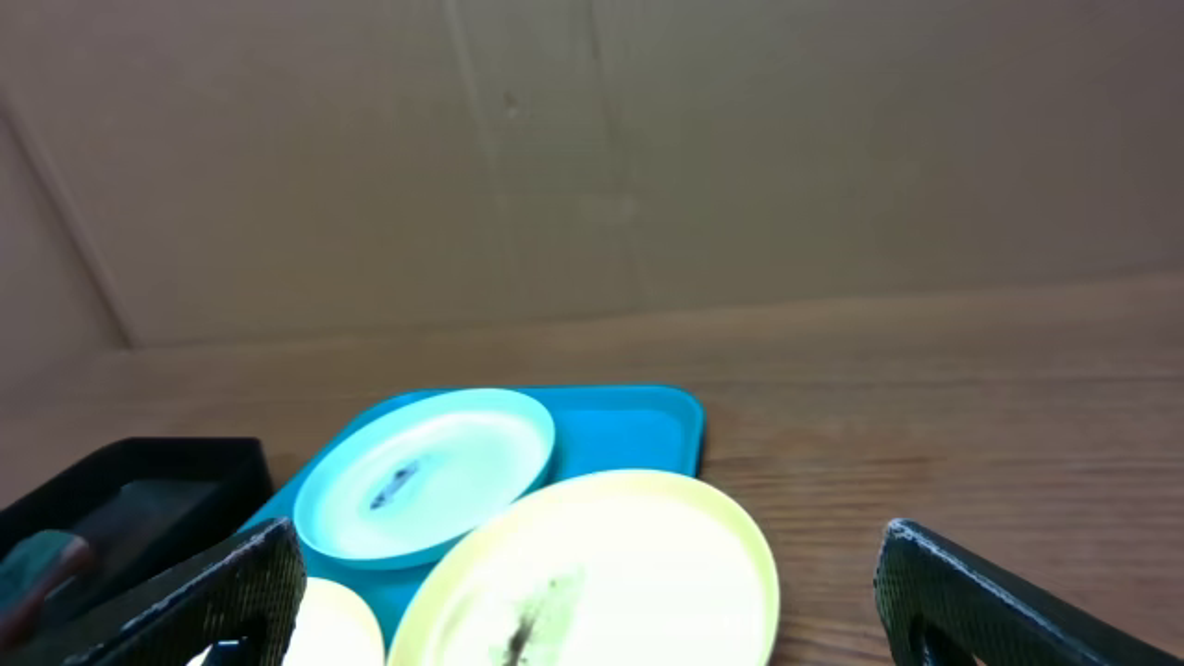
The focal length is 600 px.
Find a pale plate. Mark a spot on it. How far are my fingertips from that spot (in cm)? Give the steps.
Where the fingertips would meet: at (585, 551), depth ~ 9.5 cm
Pale plate: at (618, 574), depth ~ 31.9 cm
Ahead = object depth - fingertip depth = 31.9 - 9.5 = 22.4 cm
Right of the fingertips ~ 1.7 cm
Down from the fingertips ~ 9.5 cm
Distance = sqrt(ahead**2 + right**2 + down**2) = sqrt(22.4**2 + 1.7**2 + 9.5**2) = 24.4 cm
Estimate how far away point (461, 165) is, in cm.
64.1
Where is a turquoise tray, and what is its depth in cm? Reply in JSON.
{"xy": [626, 426], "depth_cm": 44.8}
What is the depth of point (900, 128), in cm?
51.2
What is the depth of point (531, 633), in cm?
29.5
